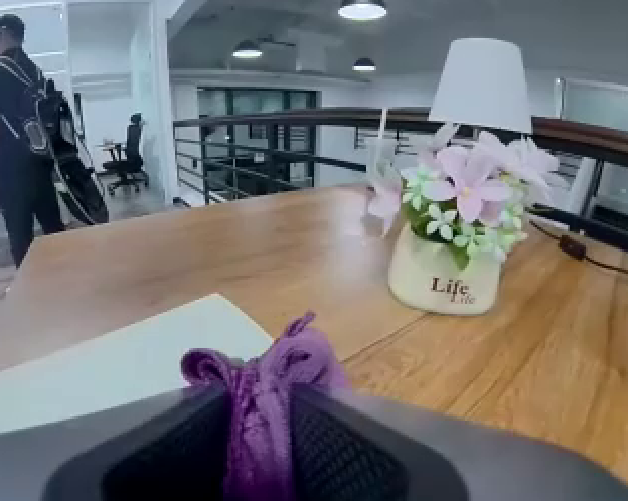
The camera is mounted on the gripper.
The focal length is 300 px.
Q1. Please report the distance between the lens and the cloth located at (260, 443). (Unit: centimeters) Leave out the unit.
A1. 10.2

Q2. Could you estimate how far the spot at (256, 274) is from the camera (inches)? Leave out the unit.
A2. 15.6

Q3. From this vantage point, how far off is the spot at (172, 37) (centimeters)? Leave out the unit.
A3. 302.8

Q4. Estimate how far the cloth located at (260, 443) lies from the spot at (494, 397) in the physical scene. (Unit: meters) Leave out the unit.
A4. 0.217

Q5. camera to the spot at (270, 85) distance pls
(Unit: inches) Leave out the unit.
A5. 205.7

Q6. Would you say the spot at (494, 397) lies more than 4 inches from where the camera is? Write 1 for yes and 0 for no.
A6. 1

